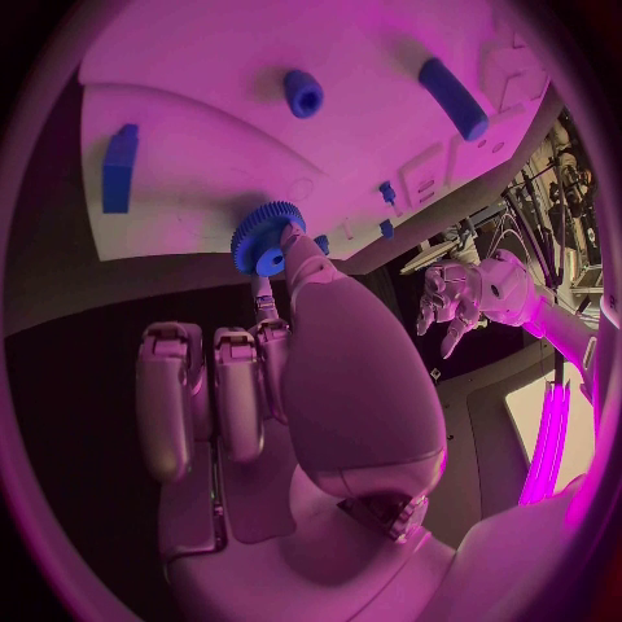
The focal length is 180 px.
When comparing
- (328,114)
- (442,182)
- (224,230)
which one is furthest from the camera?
(442,182)

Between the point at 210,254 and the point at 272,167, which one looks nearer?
the point at 272,167

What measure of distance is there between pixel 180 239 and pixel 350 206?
0.563 feet

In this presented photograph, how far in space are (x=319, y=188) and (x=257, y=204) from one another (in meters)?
0.05

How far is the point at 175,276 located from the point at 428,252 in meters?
1.66

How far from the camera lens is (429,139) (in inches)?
4.12

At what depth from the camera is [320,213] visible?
17.2 cm

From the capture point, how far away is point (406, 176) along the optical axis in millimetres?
143

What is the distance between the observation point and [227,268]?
0.20 meters

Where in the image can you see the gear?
[268,239]

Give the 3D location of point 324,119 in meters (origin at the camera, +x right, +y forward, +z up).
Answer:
(0.009, 0.070, 0.079)

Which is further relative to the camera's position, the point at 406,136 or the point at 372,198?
the point at 372,198

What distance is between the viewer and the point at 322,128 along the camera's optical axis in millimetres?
74

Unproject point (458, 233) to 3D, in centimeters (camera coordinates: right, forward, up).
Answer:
(125.3, 107.1, 50.7)

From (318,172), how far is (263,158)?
4.6 cm

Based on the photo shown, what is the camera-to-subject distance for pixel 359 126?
7.8cm

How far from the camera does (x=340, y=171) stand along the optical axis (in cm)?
11.1

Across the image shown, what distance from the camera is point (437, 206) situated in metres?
0.27
